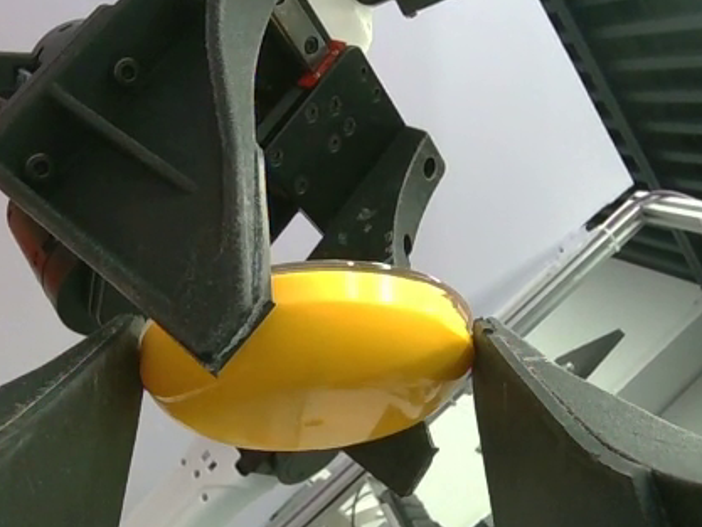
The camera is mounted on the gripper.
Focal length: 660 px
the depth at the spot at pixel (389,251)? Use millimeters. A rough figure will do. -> 208 mm
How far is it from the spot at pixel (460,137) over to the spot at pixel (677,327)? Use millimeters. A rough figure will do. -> 2760 mm
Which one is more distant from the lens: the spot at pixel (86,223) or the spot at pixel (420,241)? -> The spot at pixel (420,241)
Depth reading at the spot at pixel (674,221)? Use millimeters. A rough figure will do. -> 927 mm
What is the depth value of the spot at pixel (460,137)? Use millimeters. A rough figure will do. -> 855 mm
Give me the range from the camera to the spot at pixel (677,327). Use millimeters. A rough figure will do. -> 3176 mm
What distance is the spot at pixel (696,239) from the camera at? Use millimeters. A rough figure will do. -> 3207 mm
